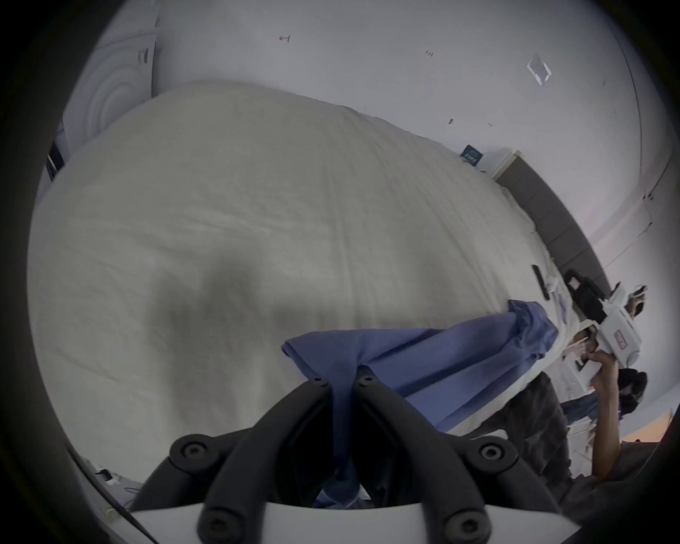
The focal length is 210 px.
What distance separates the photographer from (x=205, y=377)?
150mm

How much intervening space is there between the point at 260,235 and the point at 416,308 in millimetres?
230

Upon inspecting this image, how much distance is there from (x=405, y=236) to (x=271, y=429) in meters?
0.35

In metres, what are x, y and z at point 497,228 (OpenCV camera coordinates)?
(0.570, -0.163, 0.606)

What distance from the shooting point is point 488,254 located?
0.47 metres

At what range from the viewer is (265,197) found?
27.9 centimetres

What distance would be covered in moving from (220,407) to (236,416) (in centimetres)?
1.7

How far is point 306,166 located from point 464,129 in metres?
1.24

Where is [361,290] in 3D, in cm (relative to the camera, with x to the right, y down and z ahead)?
(2.6, 2.3, 25.9)

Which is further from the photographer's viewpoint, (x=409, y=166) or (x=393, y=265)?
(x=409, y=166)

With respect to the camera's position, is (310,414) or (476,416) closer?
(310,414)

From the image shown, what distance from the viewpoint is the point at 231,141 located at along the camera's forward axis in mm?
323

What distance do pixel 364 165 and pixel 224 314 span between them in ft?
1.36

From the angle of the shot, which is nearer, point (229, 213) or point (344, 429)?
point (344, 429)

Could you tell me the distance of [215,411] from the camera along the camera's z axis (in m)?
0.14

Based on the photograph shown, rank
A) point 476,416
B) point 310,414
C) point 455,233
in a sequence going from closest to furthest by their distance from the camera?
point 310,414, point 476,416, point 455,233

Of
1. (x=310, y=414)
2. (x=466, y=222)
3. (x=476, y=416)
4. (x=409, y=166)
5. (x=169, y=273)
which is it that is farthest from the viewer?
(x=409, y=166)

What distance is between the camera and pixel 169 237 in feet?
0.64

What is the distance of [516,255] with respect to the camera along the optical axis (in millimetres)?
573

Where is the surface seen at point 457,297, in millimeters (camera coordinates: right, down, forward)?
(204, 44, 324)

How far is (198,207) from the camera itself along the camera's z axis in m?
0.23

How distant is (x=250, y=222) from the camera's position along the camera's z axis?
0.25 m

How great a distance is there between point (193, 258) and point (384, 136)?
74.0cm
